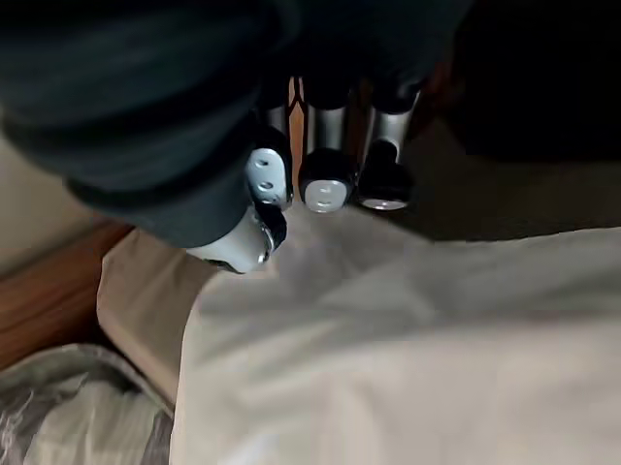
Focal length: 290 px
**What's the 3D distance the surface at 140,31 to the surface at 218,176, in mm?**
They're about 29 mm apart.

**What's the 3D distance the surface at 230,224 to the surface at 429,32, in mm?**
They're about 70 mm apart.

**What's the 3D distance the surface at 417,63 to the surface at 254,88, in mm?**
They're about 49 mm apart.

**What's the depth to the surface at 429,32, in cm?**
Roughly 7.1 cm.

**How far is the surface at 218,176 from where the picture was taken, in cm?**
Its depth is about 6.6 cm.

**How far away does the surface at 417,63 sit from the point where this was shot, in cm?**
Around 8.0 cm.

